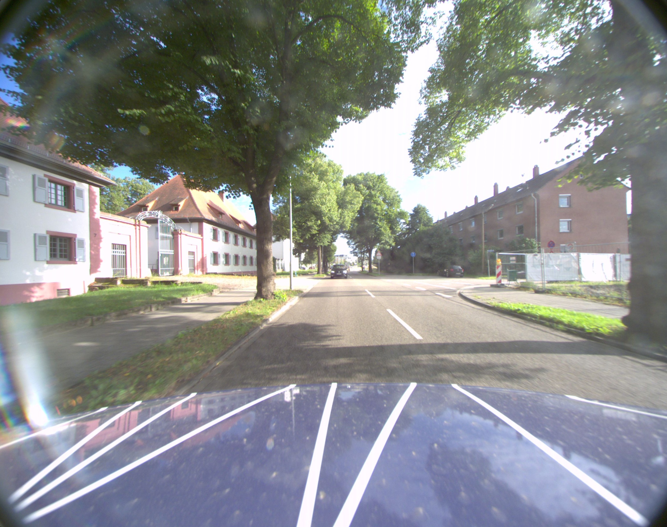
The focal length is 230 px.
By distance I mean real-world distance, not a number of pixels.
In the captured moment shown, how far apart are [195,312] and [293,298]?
3.91m

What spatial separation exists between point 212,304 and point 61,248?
12.4 metres

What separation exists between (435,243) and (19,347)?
3413 cm

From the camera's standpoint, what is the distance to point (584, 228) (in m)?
25.7

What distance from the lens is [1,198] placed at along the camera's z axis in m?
10.5

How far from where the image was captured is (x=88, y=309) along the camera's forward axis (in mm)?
7457

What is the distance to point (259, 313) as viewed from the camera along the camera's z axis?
7339mm

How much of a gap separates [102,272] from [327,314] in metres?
16.6

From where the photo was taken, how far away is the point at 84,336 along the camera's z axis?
546 cm

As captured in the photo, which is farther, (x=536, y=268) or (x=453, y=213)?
(x=453, y=213)

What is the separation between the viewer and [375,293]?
12602 mm

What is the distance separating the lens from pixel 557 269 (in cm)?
1541

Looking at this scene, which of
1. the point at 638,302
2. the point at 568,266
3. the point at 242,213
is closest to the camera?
the point at 638,302

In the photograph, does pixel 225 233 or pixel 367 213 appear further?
pixel 367 213

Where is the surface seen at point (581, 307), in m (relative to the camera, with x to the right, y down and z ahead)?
(7.98, 1.35, 7.56)

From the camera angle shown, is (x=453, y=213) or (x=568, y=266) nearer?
(x=568, y=266)

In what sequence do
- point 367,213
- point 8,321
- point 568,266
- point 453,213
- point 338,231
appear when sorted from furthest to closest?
point 453,213, point 367,213, point 338,231, point 568,266, point 8,321

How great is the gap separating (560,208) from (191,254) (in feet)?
133

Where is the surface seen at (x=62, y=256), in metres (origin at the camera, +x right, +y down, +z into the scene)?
(-15.11, -0.56, 13.01)

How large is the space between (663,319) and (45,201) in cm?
2237

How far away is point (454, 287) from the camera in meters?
14.8

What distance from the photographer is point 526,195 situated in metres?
26.8

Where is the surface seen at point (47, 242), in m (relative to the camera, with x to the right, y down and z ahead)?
(-14.86, -1.23, 12.11)
